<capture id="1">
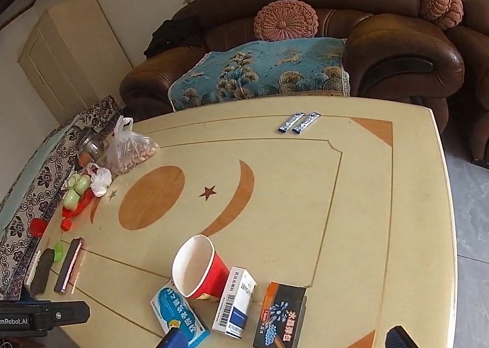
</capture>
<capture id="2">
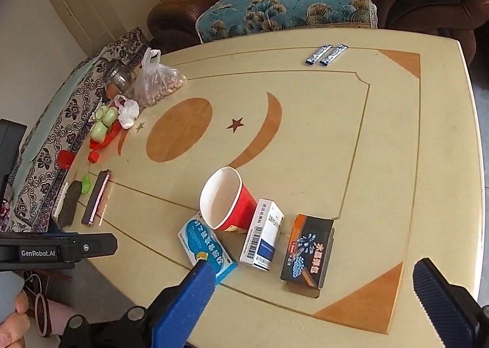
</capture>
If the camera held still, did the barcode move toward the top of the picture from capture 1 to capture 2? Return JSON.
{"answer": "yes"}
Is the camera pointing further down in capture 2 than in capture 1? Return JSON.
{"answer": "yes"}
